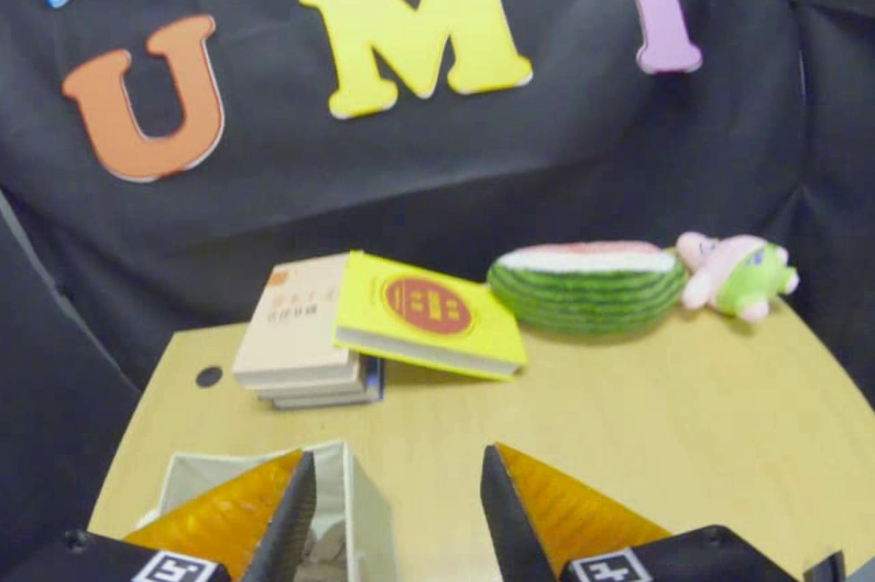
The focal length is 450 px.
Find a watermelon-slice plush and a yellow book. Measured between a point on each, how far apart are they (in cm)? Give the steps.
Watermelon-slice plush: pixel (585, 287), depth: about 54.1 cm
Yellow book: pixel (416, 314), depth: about 56.5 cm
Offset across the image: about 22.1 cm
Depth offset = 56.5 - 54.1 = 2.4 cm
Straight-line distance = sqrt(offset across the image^2 + depth offset^2) = sqrt(22.1^2 + 2.4^2) = 22.2 cm
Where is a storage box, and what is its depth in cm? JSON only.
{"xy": [192, 472], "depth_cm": 38.2}
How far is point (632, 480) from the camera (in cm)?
40.2
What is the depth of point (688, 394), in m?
0.47
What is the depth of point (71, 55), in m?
0.53
